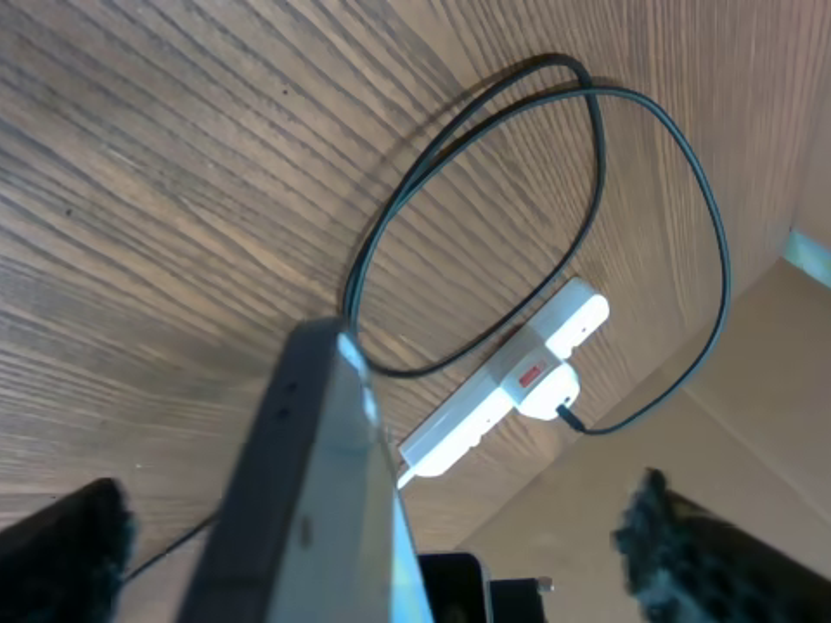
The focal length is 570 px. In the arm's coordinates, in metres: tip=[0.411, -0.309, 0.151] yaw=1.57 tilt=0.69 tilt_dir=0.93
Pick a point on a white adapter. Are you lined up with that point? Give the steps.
White adapter: at (528, 381)
Going straight down, the gripper lands at: (383, 511)
Gap right in the picture ≈ 0.198 m
Gap up in the picture ≈ -0.250 m (as if seen from straight overhead; perspective puts the point's pixel above the landing spot)
Picture right, in the arm's axes = (cos(yaw), sin(yaw)) = (cos(1.57), sin(1.57)) = (0.001, 1.000)
Picture up, in the arm's axes = (-sin(yaw), cos(yaw)) = (-1.000, 0.001)
Move = gap right × picture right + gap up × picture up = 0.198 × (0.001, 1.000) + (-0.250) × (-1.000, 0.001) = (0.250, 0.198) m
Target = tip + move = (0.411, -0.309) + (0.250, 0.198) = (0.661, -0.111) m
Length of the move = √(0.250² + 0.198²) = 0.319 m
Lined up (within 0.02 m)? 0.319 ≥ 0.02, so no
